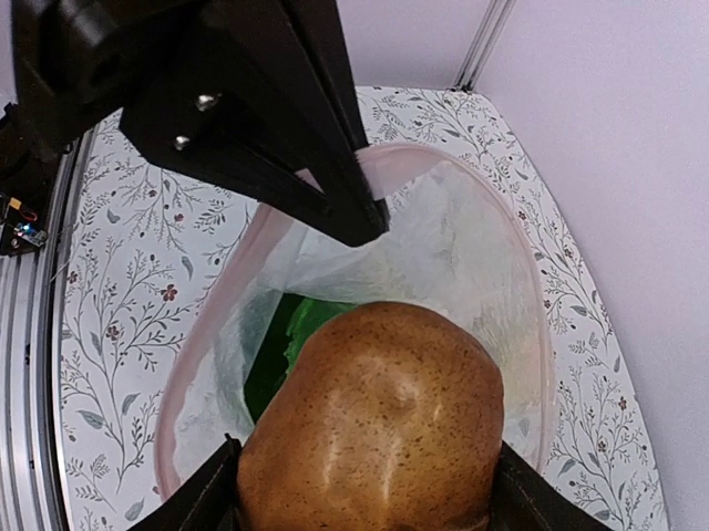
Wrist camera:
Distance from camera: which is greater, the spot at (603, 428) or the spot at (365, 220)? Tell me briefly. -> Probably the spot at (603, 428).
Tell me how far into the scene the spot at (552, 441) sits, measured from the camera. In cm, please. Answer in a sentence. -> It's about 36.3 cm away.
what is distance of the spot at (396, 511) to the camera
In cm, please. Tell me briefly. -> Estimated at 6.1 cm.
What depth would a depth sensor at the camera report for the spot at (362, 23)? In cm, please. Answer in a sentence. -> The spot at (362, 23) sits about 55.0 cm away.
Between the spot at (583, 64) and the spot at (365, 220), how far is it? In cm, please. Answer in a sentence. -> That's roughly 55.5 cm.
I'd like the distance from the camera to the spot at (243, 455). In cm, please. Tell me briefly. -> Somewhere near 8.1 cm.
